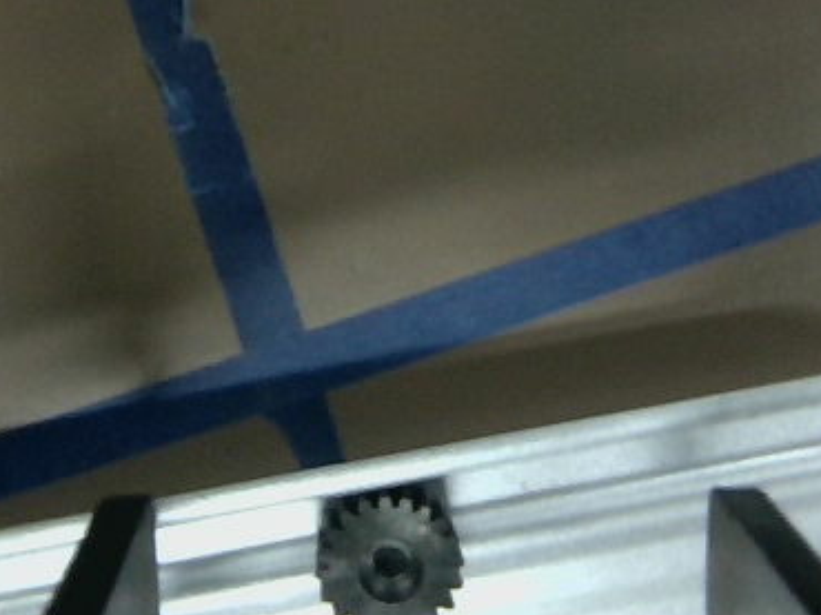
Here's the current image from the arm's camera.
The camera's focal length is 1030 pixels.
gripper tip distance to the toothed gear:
1.0 centimetres
